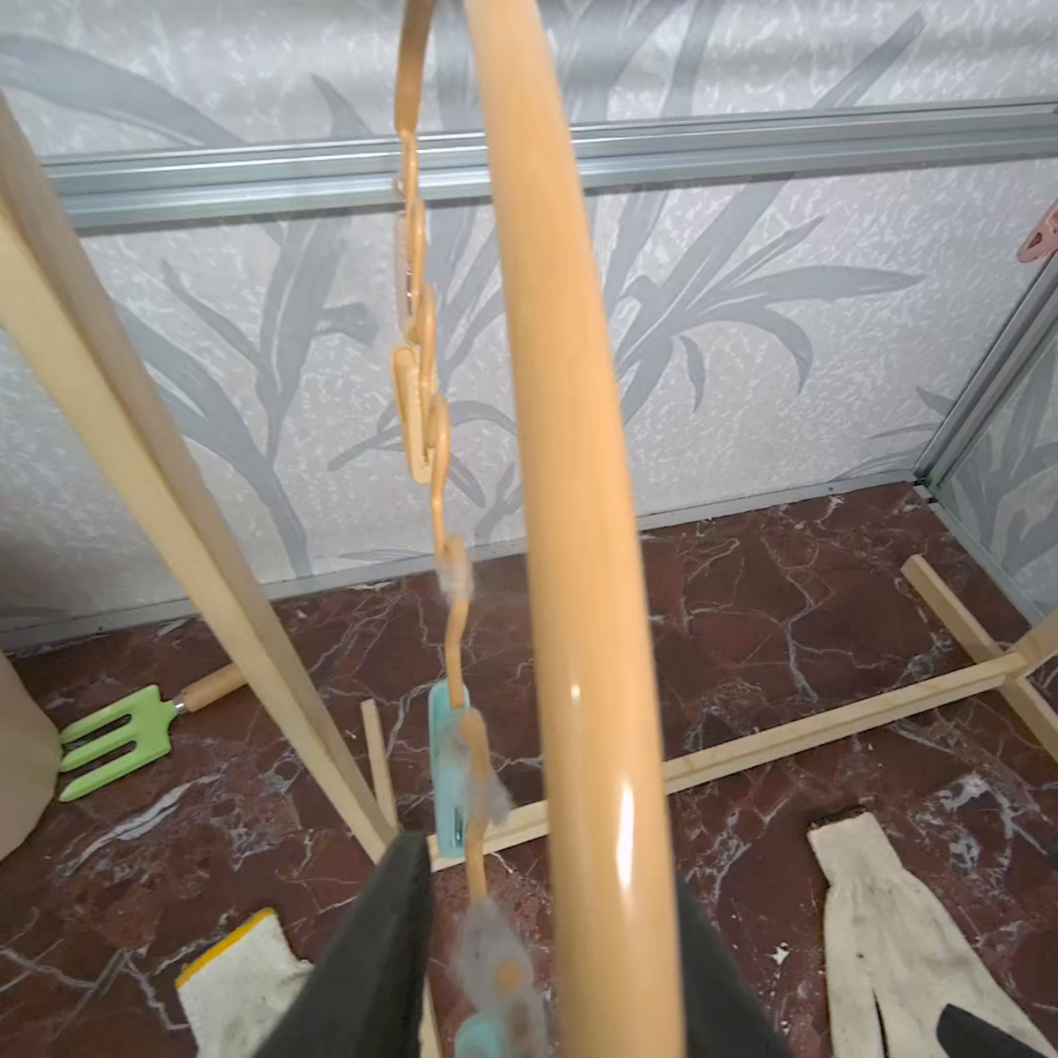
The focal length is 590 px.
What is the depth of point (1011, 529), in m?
0.724
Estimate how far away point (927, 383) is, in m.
0.705
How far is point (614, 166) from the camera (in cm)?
41.9
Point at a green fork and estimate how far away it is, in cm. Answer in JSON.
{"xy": [147, 714], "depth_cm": 54.3}
